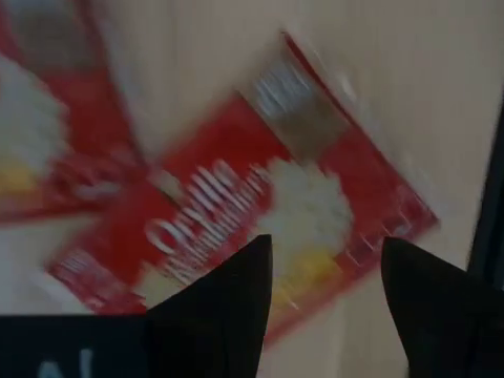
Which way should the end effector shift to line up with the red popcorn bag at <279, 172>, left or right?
The answer is left.
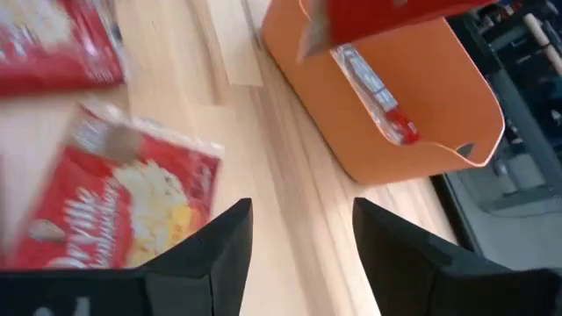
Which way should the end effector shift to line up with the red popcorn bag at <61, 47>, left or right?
The answer is left.
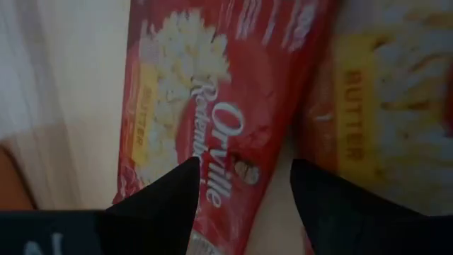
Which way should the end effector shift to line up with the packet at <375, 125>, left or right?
The answer is right.
